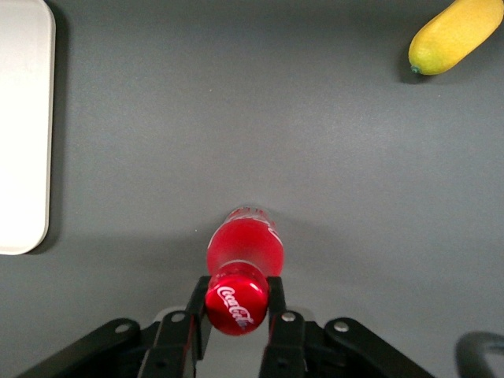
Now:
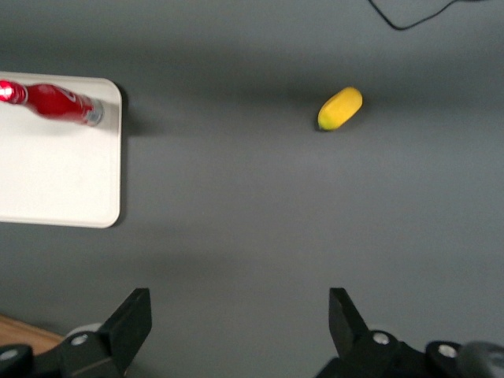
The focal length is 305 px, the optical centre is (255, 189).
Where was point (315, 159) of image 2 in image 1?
[402, 132]
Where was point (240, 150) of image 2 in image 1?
[266, 115]
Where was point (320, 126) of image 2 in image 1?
[415, 68]
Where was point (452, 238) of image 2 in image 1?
out of view
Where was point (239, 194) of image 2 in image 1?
[265, 195]
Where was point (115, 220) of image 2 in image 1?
[38, 243]
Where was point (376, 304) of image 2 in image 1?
out of view
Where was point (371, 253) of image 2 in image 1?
out of view
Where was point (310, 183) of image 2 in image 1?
[394, 176]
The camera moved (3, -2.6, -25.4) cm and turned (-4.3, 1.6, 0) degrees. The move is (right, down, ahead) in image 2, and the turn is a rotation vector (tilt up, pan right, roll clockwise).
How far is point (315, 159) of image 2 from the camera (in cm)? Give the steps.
In image 1: (402, 132)
Lens distortion: small
Without the rotation = (402, 132) rotated by (4.3, -1.6, 0) degrees = (394, 109)
Disparity in x = 394 - 315 = 79 px
Pixels from centre = 394 - 255 = 139 px
Depth = (focal length * move right - pixels from centre * move ahead) / disparity = (305 * 3 - 139 * (-25.4)) / 79 = (915 - (-3530.6)) / 79 = 4445.6 / 79 = 56.3 cm
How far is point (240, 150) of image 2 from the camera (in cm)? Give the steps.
In image 1: (266, 115)
Lens distortion: small
Without the rotation = (266, 115) rotated by (4.3, -1.6, 0) degrees = (258, 90)
Disparity in y = 90 - 150 = -60 px
Pixels from centre = 90 - 189 = -99 px
Depth = (focal length * move down - pixels from centre * move ahead) / disparity = (305 * (-2.6) - (-99) * (-25.4)) / (-60) = (-793 - 2514.6) / (-60) = -3307.6 / (-60) = 55.1 cm
